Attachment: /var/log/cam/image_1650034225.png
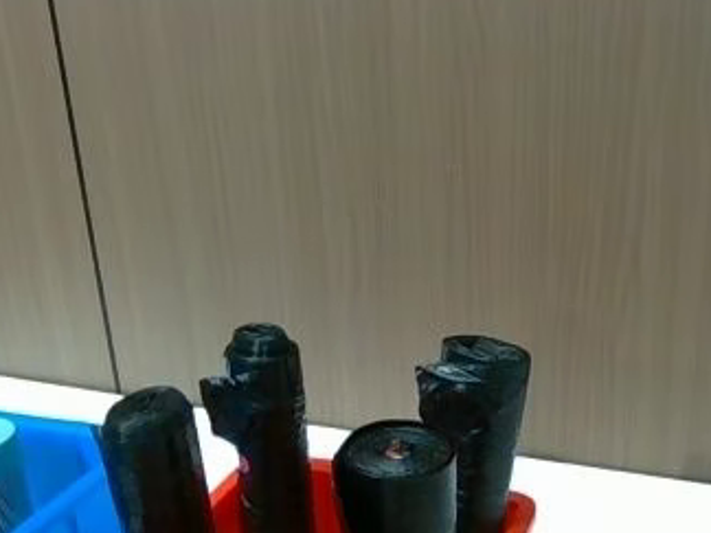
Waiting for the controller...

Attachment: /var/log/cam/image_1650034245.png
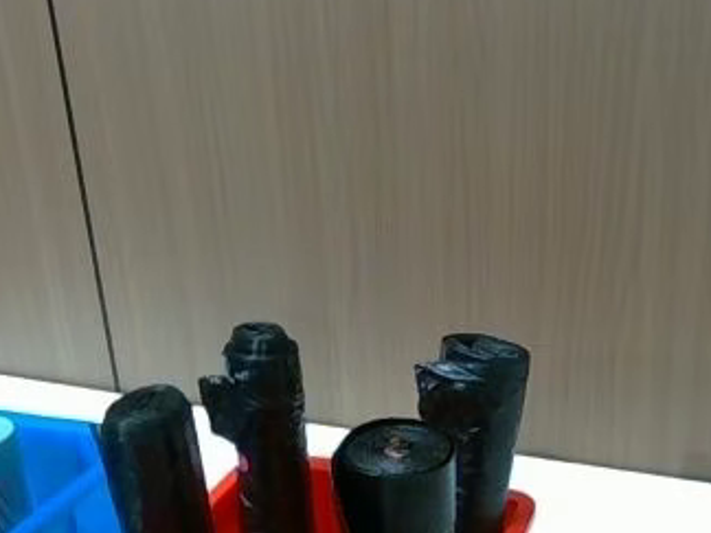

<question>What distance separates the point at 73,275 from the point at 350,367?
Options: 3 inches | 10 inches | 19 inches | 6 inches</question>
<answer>10 inches</answer>
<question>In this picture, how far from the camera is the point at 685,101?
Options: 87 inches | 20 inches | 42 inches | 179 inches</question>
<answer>20 inches</answer>
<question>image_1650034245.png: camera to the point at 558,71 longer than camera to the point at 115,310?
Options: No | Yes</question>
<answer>No</answer>
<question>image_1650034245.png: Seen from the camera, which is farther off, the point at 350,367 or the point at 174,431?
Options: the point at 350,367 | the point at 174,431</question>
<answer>the point at 350,367</answer>
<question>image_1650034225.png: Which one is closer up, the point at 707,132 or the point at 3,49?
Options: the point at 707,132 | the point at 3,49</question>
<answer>the point at 707,132</answer>
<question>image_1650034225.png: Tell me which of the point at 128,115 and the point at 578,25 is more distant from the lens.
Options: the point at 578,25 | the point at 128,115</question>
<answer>the point at 128,115</answer>
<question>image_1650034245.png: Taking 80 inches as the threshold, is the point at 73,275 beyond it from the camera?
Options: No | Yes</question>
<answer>No</answer>
